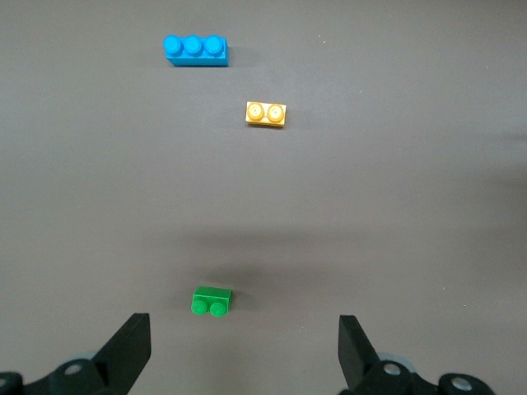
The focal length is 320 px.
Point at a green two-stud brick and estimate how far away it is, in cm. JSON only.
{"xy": [211, 299], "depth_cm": 54.6}
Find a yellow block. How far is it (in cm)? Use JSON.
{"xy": [266, 114], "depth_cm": 49.9}
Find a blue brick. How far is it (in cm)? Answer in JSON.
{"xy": [193, 49], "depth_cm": 47.8}
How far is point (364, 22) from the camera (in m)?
0.521
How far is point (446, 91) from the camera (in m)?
0.535
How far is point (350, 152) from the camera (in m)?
0.549
